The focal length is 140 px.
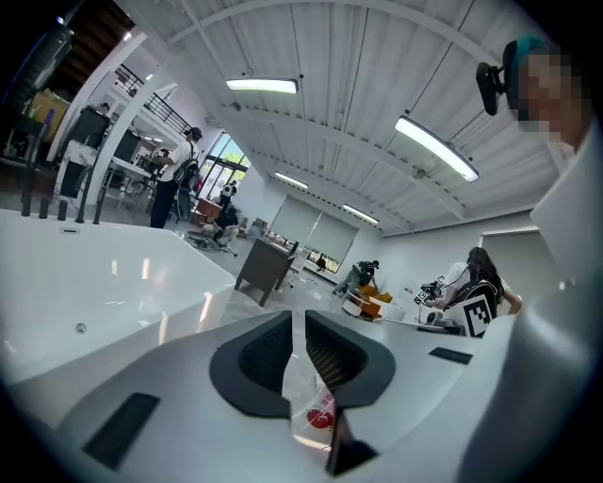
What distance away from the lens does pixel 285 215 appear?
15.440ft

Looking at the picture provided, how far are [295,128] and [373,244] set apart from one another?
4.03 m

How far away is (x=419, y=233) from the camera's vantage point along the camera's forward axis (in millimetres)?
3192

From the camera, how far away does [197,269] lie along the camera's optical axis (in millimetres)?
796

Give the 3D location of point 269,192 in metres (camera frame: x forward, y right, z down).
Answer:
(4.682, -0.997, -1.692)

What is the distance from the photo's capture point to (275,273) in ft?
5.36

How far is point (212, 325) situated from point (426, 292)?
146.5 cm

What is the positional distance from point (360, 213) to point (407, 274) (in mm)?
2045

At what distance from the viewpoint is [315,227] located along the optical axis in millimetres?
4638

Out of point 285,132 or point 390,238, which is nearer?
point 285,132

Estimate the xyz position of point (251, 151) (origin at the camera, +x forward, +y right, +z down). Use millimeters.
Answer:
(3928, -1508, -2863)

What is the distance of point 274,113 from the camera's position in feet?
6.85

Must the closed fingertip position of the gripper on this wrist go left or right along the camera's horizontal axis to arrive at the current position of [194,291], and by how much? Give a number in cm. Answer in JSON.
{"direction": "left", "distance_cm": 66.4}

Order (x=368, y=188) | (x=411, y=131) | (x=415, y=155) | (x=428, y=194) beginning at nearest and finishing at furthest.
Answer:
(x=411, y=131)
(x=415, y=155)
(x=428, y=194)
(x=368, y=188)

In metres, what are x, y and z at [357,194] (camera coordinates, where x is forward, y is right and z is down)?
(3.741, 1.642, -1.339)

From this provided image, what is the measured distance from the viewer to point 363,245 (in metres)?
4.49

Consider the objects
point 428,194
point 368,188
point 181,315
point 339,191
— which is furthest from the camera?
point 339,191

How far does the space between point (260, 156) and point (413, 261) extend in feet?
17.43

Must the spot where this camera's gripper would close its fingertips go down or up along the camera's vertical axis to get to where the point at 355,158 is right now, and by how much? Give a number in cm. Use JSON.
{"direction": "up", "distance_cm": 167.4}

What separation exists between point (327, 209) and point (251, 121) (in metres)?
3.28

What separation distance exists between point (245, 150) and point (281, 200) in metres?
1.95

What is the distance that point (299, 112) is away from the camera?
1.91 m

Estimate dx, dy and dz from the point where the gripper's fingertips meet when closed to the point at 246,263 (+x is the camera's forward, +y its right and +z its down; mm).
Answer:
(1573, -655, 208)

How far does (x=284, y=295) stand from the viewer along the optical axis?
230.6 centimetres

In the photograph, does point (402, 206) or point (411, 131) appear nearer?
point (411, 131)

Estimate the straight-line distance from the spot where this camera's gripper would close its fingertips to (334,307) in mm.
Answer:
3210

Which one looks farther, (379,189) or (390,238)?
(390,238)
